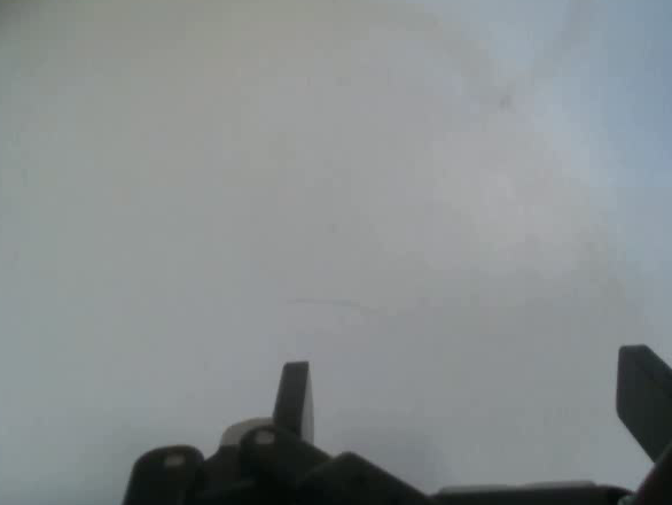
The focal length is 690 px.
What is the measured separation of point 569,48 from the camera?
1.080ft

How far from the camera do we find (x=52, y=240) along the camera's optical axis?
0.999 ft

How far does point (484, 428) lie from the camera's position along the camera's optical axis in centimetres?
30.7

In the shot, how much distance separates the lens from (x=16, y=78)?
31.2 centimetres

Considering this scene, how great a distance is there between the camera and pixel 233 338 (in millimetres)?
304

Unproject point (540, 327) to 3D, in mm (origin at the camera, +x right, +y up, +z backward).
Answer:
(92, -34, -313)

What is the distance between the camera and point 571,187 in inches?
12.67

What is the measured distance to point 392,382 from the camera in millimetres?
306

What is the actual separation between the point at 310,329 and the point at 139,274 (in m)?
0.079

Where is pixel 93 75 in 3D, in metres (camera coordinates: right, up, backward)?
(-0.109, 0.080, -0.314)

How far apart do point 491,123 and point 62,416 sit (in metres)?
0.230

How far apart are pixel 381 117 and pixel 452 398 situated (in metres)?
0.131

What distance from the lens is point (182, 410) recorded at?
30.0 cm

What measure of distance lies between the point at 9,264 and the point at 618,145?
10.97 inches

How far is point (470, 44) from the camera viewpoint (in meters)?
0.326

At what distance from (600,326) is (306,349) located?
5.23 inches

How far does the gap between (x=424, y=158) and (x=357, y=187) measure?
1.34 inches

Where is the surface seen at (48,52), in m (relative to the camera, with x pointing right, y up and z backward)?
(-0.129, 0.090, -0.314)
